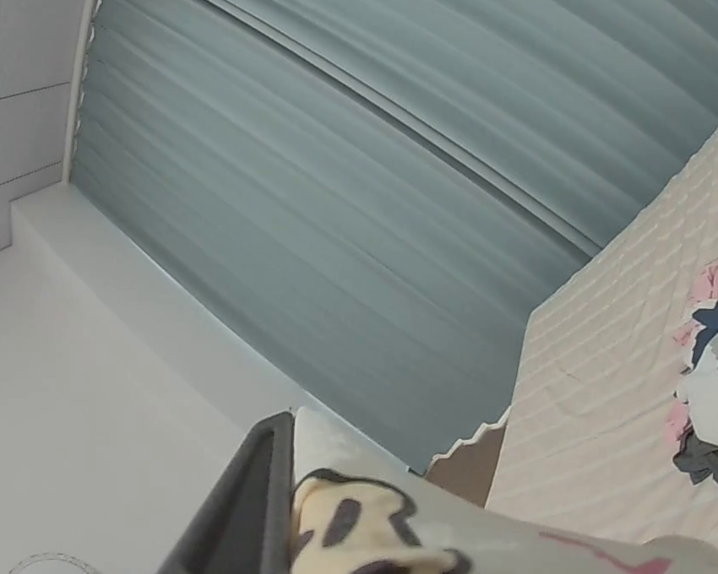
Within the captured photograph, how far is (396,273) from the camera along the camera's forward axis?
76.40 inches

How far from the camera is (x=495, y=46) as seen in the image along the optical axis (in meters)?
1.29

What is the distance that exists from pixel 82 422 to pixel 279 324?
1.22 m

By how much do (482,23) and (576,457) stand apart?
1260 mm

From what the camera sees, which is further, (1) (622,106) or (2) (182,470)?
(2) (182,470)

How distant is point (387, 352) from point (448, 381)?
328mm

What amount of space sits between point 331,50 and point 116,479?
230.4 centimetres

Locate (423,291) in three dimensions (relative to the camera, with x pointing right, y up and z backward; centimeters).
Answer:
(28.2, -2.3, -194.1)

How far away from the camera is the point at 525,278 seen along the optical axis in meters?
1.72

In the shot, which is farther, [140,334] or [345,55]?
[140,334]

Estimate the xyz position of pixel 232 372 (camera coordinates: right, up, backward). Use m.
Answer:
(-0.690, -0.495, -2.407)

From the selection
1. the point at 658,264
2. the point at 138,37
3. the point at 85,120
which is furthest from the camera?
the point at 85,120

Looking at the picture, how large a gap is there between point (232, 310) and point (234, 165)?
88.8cm

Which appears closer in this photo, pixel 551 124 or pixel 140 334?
pixel 551 124

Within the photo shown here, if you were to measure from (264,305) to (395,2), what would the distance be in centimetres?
162.8

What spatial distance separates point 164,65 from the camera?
5.851 feet

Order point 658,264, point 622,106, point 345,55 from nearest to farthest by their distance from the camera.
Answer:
point 658,264 < point 622,106 < point 345,55

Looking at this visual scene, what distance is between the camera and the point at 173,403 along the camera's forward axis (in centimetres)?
234.6

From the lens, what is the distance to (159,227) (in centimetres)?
237.2

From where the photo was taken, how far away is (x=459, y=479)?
2.17m

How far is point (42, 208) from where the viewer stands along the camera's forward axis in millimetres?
2309

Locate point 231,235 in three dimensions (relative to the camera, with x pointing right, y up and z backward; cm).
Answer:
(-65.3, 25.3, -218.7)

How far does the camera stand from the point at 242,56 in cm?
162.0
